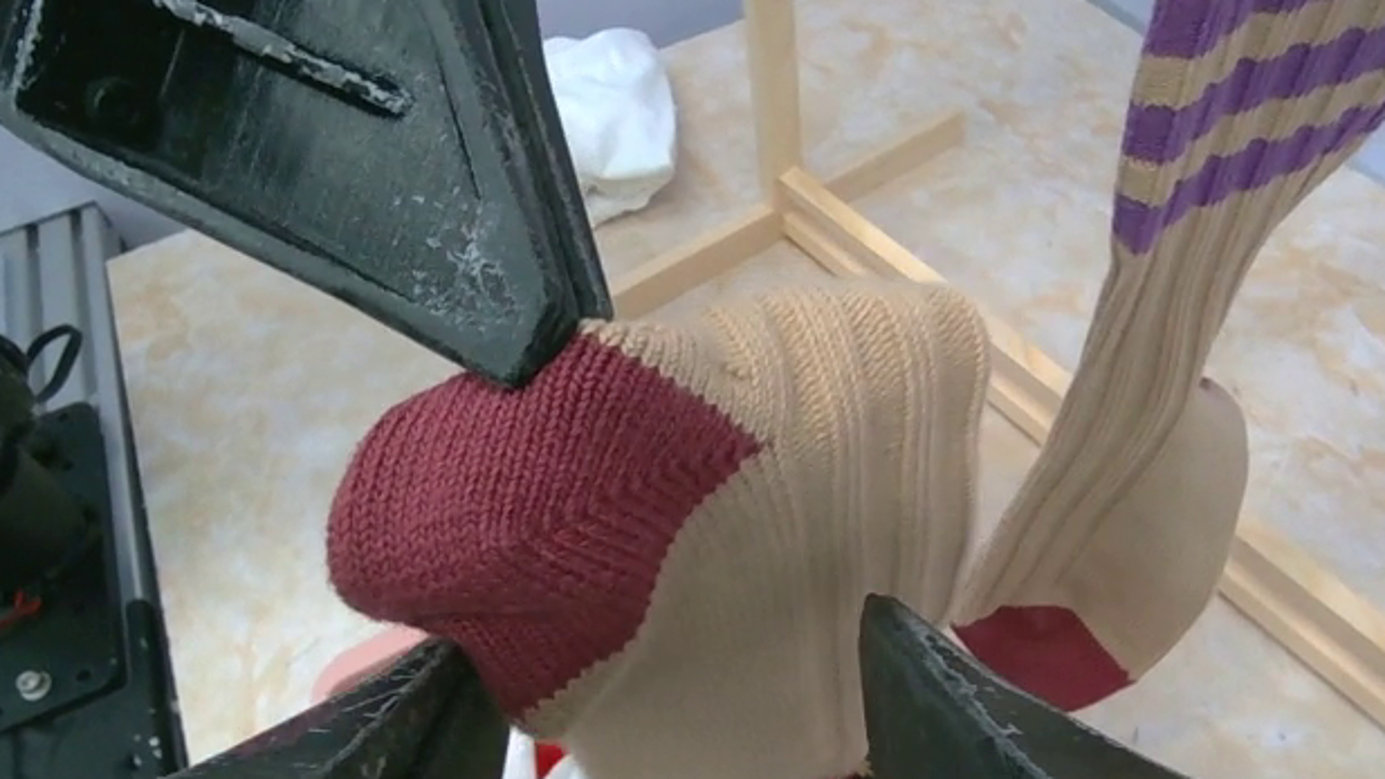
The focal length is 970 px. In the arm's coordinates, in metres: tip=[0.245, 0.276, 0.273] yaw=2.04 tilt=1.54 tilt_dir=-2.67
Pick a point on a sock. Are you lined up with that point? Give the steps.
Sock: pixel (638, 521)
Where the gripper would land if it went straight down: (688, 616)
Error right in the image ≈ -0.002 m
Error up in the image ≈ -0.010 m (measured in the arm's xy plane; from this camera angle, the point appears above the landing spot)
Image right, in the arm's axes = (cos(yaw), sin(yaw)) = (cos(2.04), sin(2.04)) = (-0.452, 0.892)
Image up, in the arm's axes = (-sin(yaw), cos(yaw)) = (-0.892, -0.452)
Move = error right × image right + error up × image up = -0.002 × (-0.452, 0.892) + (-0.010) × (-0.892, -0.452) = (0.010, 0.003) m
Target = tip + move = (0.245, 0.276) + (0.010, 0.003) = (0.255, 0.279) m
Length of the move = √(0.010² + 0.003²) = 0.010 m
Lined up (within 0.02 m)? 0.010 < 0.02, so yes
